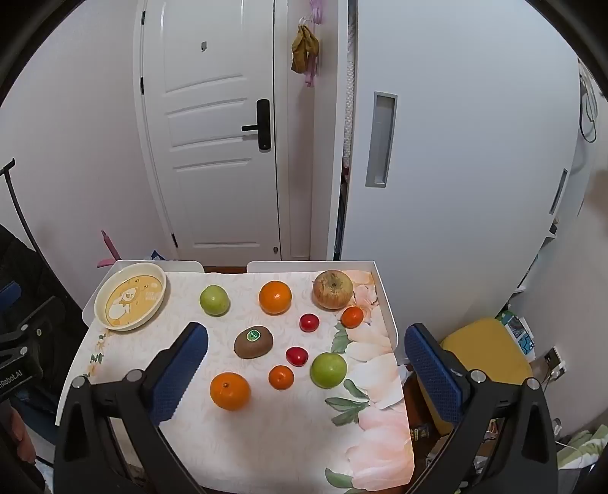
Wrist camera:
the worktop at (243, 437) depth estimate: 24 centimetres
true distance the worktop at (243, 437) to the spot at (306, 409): 10 centimetres
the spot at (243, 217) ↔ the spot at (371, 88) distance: 116 centimetres
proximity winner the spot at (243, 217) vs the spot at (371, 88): the spot at (371, 88)
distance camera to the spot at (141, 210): 111 centimetres
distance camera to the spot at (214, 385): 27 centimetres
